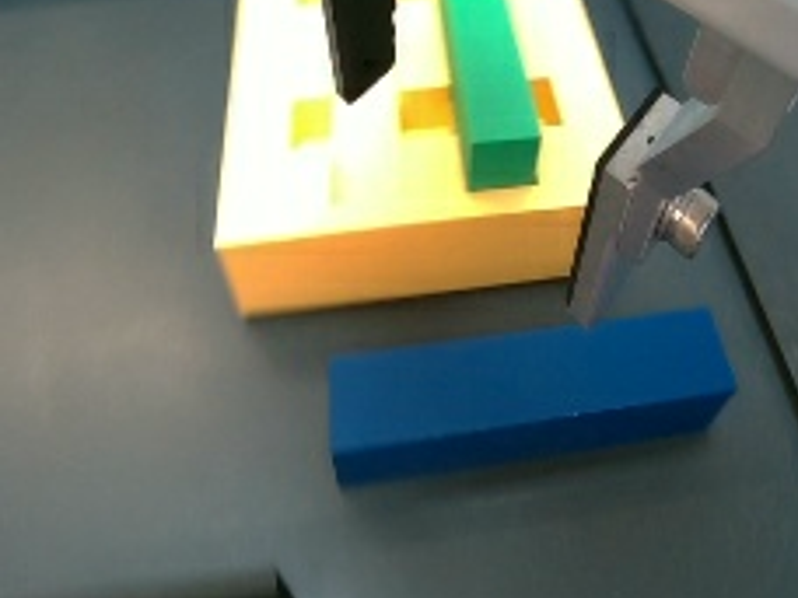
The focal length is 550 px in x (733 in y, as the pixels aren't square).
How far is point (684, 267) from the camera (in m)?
0.35
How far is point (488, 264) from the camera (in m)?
0.32
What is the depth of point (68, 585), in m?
0.25
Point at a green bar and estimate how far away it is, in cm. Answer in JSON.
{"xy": [495, 110], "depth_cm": 28.5}
